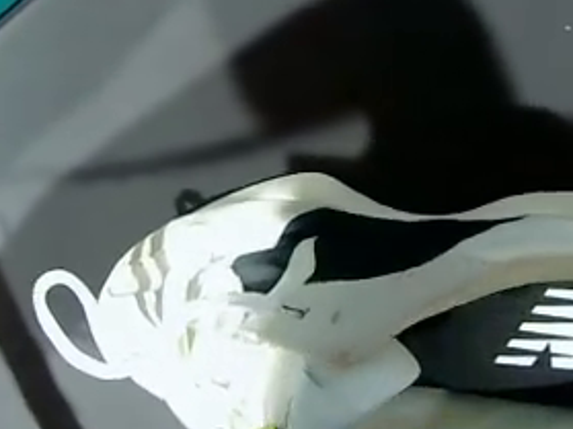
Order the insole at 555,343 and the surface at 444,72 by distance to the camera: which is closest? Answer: The insole at 555,343, by the look of it.
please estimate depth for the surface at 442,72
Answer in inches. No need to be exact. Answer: It's 7 in away.
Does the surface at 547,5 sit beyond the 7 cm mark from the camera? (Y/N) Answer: Y.
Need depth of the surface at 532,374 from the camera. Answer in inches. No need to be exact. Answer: Maybe 5 in.
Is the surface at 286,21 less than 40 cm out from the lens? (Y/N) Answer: Y.
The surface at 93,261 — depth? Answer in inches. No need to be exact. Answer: Somewhere near 11 in.
